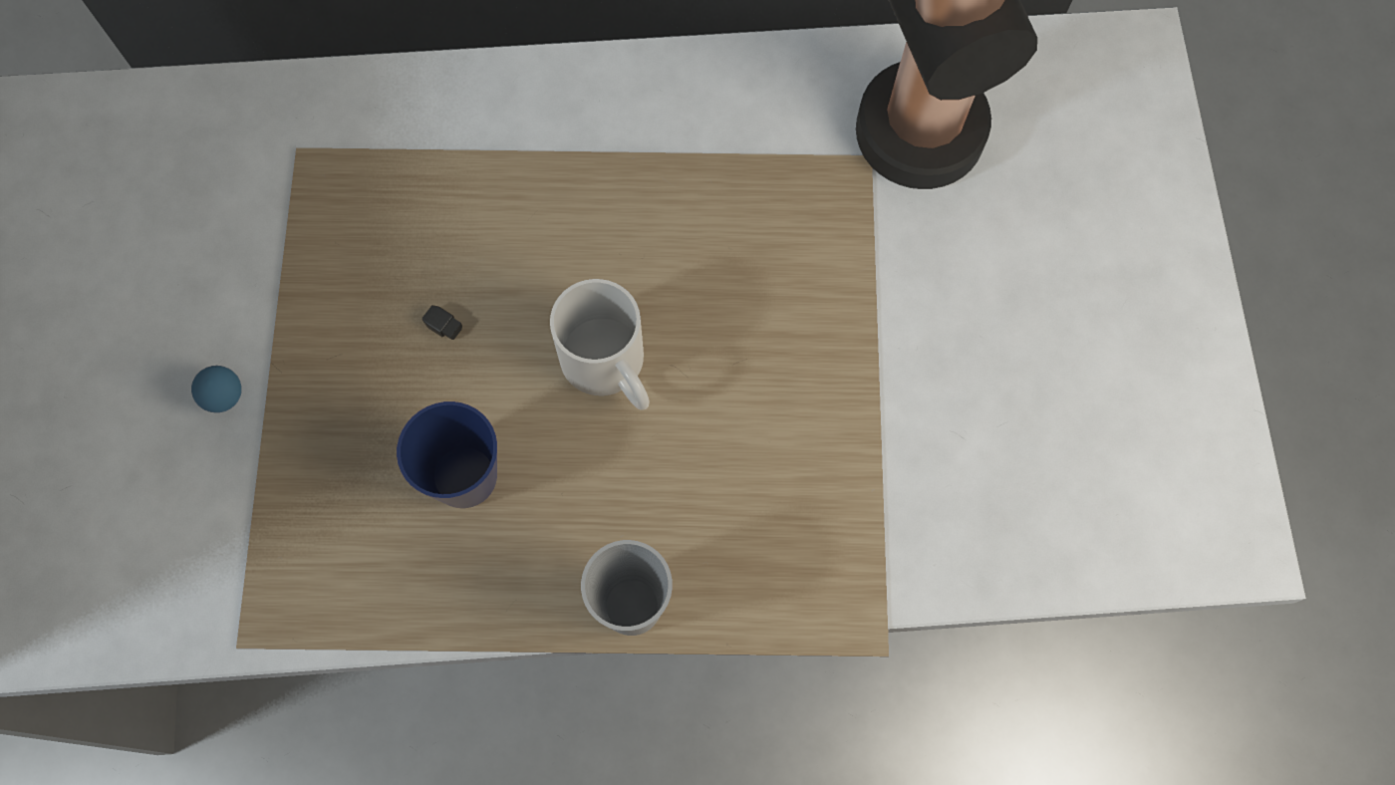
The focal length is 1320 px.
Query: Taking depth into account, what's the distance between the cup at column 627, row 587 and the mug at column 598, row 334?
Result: About 8.7 in.
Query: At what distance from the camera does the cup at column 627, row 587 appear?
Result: About 41.9 in.
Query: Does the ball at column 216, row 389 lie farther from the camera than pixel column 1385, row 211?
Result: Nope.
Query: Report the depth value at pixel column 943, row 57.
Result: About 38.8 in.
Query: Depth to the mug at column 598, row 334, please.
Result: About 44.6 in.
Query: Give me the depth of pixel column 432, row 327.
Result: About 44.2 in.
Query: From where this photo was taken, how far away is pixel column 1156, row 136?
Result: About 47.4 in.
